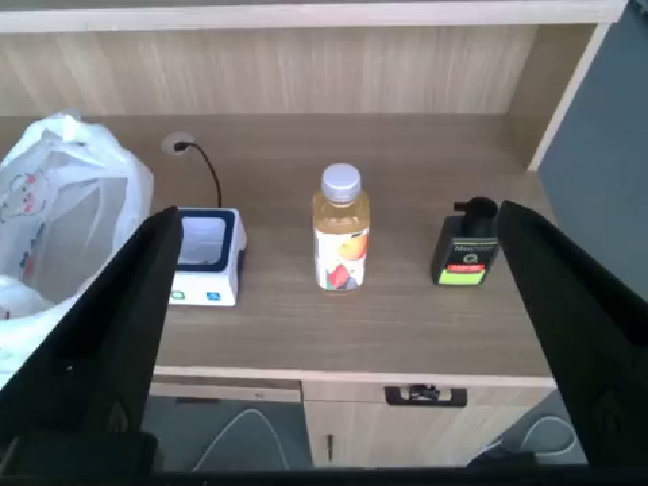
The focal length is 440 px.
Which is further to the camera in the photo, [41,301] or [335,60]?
[335,60]

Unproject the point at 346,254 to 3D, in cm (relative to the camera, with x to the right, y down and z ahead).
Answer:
(2.3, 1.2, 48.5)

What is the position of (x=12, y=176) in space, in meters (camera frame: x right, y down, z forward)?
(-0.419, -0.090, 0.566)

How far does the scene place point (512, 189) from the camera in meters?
0.67

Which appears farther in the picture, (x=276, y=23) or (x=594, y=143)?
(x=594, y=143)

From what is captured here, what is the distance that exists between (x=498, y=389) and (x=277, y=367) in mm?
276

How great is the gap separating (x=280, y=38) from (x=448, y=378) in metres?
0.53

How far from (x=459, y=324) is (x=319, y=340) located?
0.557ft

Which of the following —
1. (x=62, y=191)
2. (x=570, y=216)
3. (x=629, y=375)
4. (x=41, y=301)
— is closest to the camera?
(x=629, y=375)

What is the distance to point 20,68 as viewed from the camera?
0.70 meters

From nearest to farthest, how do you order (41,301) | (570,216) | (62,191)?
1. (41,301)
2. (62,191)
3. (570,216)

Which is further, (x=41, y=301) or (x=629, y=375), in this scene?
(x=41, y=301)

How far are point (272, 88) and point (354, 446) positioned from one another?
0.67m

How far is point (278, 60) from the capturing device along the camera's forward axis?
2.269 feet

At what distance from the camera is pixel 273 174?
68.4cm

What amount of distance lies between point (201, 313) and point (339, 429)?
35.9 cm

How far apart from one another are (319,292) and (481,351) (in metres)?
0.20

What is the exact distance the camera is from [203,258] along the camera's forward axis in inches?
20.50

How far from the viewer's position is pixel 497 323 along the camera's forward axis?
0.54m

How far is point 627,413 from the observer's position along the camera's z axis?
0.261 feet

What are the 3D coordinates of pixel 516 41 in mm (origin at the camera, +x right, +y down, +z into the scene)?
(287, -304, 671)

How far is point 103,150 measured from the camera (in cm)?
58.3

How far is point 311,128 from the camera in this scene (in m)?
0.75
